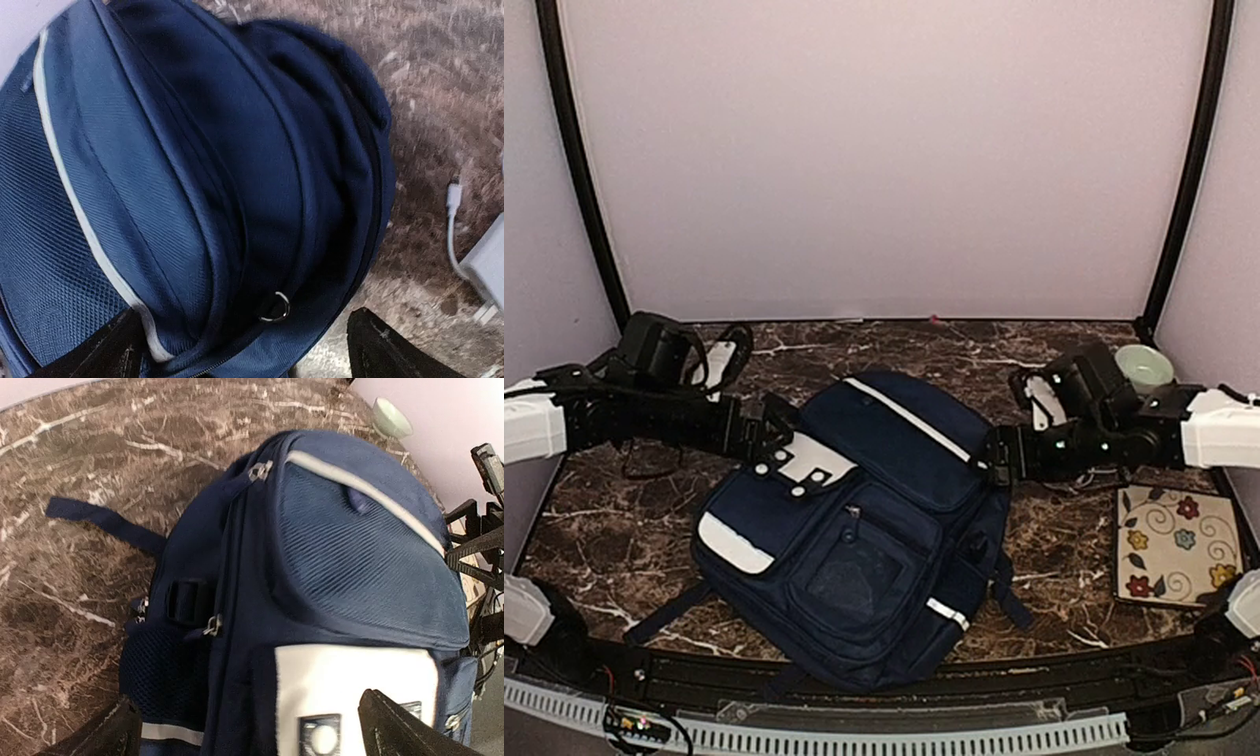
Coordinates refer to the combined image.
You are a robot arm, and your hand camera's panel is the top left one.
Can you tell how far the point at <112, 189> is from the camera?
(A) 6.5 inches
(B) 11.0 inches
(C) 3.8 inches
(C)
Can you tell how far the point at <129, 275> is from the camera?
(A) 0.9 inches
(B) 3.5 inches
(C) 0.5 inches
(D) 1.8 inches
(B)
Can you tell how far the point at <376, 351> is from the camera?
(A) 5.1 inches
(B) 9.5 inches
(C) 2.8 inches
(C)
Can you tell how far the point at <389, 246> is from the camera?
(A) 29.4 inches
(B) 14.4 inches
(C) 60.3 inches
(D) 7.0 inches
(D)
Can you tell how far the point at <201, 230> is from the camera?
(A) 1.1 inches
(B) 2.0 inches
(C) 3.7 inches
(C)
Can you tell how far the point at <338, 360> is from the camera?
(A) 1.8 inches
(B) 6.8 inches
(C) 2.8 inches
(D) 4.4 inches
(B)
